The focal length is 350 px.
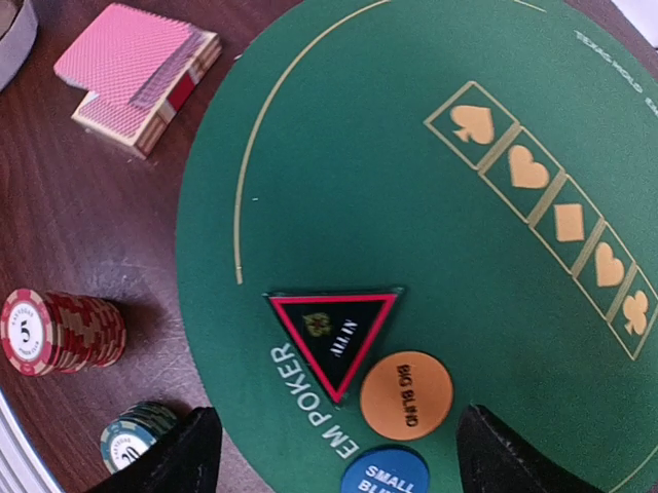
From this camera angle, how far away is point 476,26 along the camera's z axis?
219 millimetres

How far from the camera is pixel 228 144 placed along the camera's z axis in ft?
0.63

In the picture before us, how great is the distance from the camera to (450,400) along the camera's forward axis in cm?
16.8

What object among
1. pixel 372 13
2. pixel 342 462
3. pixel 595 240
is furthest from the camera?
pixel 372 13

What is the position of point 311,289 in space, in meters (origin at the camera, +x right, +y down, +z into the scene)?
(-0.012, 0.023, 0.178)

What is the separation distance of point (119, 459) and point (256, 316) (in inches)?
4.26

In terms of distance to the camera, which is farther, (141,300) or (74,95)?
(74,95)

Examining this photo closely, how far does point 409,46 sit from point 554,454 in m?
0.29

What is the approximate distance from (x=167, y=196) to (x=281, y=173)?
0.227ft

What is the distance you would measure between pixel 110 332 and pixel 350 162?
163 millimetres

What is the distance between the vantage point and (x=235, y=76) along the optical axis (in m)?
0.20

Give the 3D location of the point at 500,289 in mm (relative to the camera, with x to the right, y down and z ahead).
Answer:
(94, 26, 182)

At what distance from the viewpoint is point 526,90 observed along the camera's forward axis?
209 mm

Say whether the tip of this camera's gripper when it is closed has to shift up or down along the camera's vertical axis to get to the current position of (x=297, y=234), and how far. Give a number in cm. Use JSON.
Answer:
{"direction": "up", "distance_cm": 5.9}

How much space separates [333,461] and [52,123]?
30.0cm

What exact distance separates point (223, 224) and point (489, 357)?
0.17 metres

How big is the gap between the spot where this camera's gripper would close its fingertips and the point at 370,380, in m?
0.08

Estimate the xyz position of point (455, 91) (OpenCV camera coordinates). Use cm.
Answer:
(8.0, -10.0, 20.5)

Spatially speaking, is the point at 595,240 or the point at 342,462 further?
the point at 595,240

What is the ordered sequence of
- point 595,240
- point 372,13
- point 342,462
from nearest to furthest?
1. point 342,462
2. point 595,240
3. point 372,13

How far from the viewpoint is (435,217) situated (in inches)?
7.41

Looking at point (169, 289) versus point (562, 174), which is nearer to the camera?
point (169, 289)

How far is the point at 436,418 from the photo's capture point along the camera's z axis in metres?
0.17

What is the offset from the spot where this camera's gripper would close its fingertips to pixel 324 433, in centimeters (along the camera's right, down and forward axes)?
(-0.7, 4.5, 7.2)

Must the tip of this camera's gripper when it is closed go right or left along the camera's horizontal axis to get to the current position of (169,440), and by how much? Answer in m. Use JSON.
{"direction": "left", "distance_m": 0.042}

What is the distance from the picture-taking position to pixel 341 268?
18.1 centimetres

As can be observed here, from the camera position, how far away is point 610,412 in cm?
16.9
